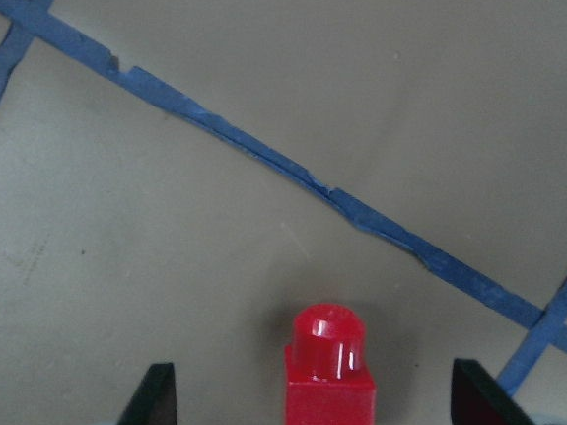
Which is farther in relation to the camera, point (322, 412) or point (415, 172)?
point (415, 172)

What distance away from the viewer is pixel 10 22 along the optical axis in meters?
0.168

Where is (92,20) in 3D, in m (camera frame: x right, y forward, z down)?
(-0.071, 0.169, -0.072)

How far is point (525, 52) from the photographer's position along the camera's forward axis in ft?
0.575

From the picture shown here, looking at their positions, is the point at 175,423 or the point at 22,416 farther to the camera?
the point at 22,416

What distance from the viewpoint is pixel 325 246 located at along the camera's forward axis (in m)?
0.183

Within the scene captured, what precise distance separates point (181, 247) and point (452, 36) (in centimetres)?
13.2

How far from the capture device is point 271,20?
0.171 m

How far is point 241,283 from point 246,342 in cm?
2.5

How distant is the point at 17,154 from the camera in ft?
0.572

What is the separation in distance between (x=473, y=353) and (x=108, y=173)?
165 millimetres

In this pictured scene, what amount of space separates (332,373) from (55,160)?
131 millimetres

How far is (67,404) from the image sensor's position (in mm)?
189

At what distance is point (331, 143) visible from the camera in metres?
0.178

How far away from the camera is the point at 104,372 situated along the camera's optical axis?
0.614 ft

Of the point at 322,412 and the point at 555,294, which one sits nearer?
the point at 322,412

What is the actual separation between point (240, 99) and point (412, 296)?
0.104 m

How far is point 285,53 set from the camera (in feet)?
0.566

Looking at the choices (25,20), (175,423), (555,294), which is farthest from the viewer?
(555,294)

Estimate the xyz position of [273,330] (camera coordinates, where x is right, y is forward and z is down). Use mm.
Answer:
(-4, 187, 48)

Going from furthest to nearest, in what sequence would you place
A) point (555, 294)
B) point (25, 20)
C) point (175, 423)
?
point (555, 294) > point (25, 20) > point (175, 423)

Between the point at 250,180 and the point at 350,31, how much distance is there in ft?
0.223

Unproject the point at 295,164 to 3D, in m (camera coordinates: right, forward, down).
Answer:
(0.005, 0.178, -0.019)
